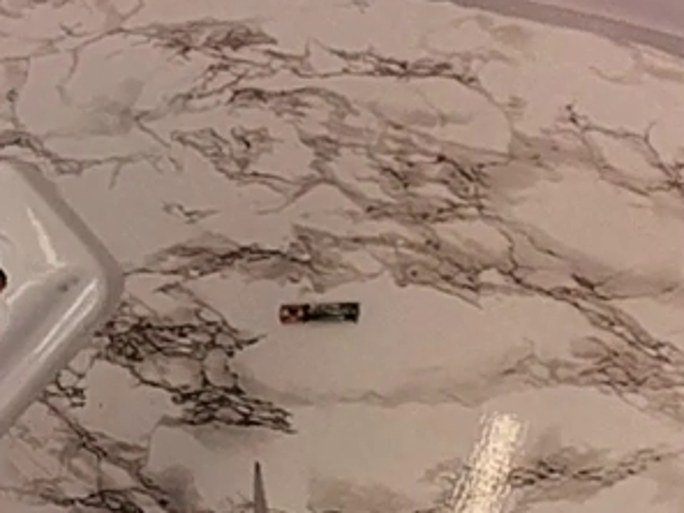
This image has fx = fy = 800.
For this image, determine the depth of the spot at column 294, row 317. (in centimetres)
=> 43.5 centimetres
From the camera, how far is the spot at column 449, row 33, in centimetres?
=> 53.3 centimetres
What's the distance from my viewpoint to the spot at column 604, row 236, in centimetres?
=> 44.4 centimetres
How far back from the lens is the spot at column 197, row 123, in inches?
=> 20.4 inches
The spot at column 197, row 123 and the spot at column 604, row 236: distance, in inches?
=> 10.5 inches
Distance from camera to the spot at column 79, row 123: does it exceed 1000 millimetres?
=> nope
